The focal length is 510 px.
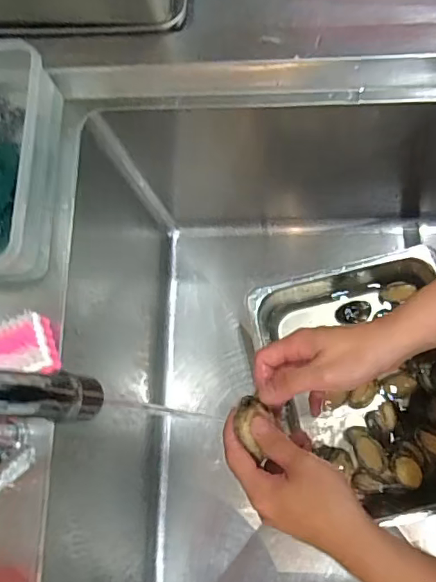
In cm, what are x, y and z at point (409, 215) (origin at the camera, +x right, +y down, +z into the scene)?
(30.0, -11.4, 75.9)

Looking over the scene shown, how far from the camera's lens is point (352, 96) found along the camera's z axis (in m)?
0.529

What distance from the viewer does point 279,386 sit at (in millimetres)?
416

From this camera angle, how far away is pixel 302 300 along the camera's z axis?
75.9cm

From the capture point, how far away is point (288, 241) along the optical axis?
815 millimetres

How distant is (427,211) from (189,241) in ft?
1.229

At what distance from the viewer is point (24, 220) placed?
529mm

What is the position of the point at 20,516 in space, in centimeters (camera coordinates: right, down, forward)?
(-17.7, 21.3, 49.8)

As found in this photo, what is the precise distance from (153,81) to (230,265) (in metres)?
0.325

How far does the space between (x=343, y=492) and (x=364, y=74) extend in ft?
1.332

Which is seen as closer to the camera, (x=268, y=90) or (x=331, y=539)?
(x=331, y=539)

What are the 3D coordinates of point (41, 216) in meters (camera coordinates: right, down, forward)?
(-0.163, -0.068, 0.547)

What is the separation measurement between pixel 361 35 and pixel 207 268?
41.4 centimetres

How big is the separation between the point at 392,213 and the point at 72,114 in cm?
45.2

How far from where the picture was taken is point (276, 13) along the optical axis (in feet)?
1.843

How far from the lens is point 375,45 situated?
0.516 m

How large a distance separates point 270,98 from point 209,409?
43.6cm

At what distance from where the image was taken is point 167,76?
569 millimetres

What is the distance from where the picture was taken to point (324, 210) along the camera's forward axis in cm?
77.8
